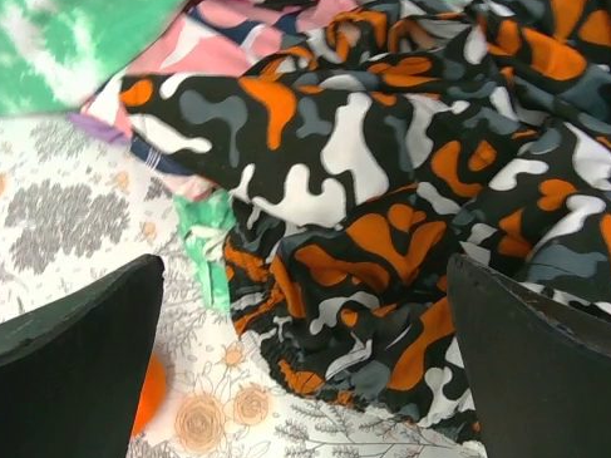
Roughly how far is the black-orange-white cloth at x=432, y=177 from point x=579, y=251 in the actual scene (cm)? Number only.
8.4
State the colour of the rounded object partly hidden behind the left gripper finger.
Bright orange
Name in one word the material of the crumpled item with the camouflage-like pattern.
Fabric
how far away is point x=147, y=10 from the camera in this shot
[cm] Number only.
31.8
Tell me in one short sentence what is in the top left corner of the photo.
It is a piece of green and white fabric.
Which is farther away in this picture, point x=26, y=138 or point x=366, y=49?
point x=26, y=138
